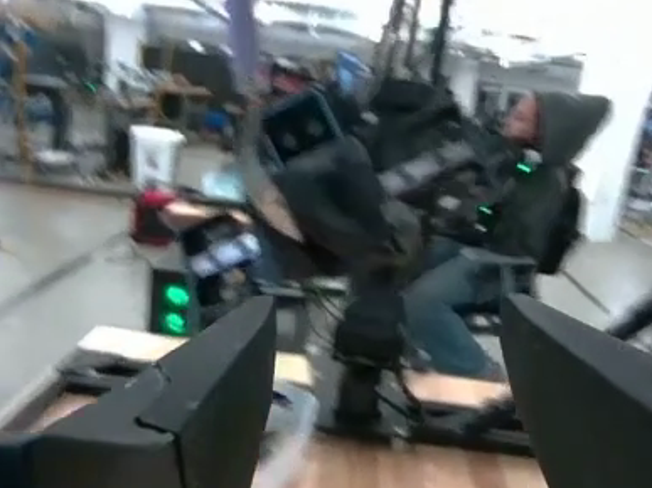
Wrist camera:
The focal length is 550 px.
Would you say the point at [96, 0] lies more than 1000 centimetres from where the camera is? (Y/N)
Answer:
N
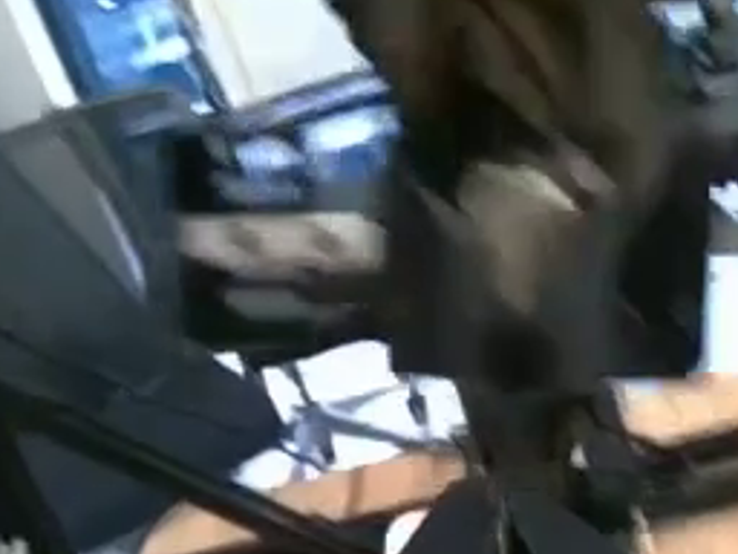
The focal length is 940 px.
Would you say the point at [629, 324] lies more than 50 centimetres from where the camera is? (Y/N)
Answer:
N
